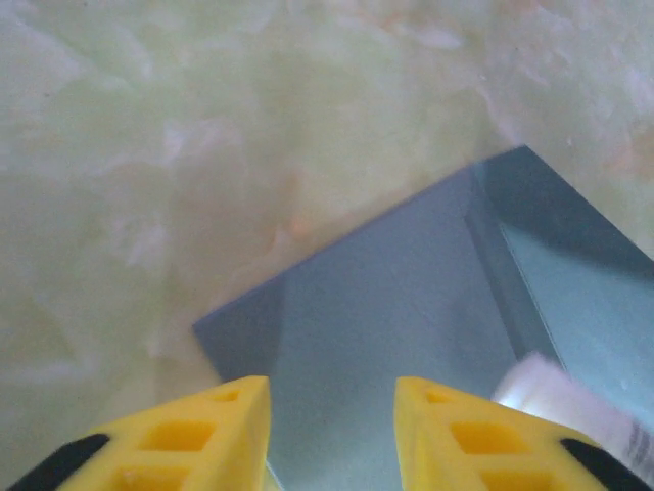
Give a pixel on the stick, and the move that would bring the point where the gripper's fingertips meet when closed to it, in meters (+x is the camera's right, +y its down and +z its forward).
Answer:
(572,408), offset (0.059, 0.010, 0.002)

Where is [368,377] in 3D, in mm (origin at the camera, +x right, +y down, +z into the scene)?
(12, 37, 113)

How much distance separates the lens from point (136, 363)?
88mm

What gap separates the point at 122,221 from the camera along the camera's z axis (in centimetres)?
9.1

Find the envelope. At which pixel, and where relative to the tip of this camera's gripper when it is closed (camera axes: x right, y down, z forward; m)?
(399, 308), offset (0.021, -0.011, 0.026)

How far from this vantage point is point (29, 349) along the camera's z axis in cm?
8.0

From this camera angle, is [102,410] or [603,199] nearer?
[102,410]

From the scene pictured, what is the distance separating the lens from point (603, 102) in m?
0.193

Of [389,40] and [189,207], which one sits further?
[389,40]

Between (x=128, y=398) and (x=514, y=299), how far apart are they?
12.1cm

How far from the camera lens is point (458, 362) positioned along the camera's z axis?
12.7 centimetres

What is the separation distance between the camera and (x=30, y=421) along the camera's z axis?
0.078 metres

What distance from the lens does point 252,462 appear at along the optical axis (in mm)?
81

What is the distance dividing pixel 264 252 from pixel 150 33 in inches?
2.43

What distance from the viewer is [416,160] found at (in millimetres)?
133

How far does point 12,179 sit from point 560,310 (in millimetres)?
168

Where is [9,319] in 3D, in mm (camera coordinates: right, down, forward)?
(-63, 15, 79)

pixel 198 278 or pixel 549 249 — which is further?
pixel 549 249

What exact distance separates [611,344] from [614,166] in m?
0.088
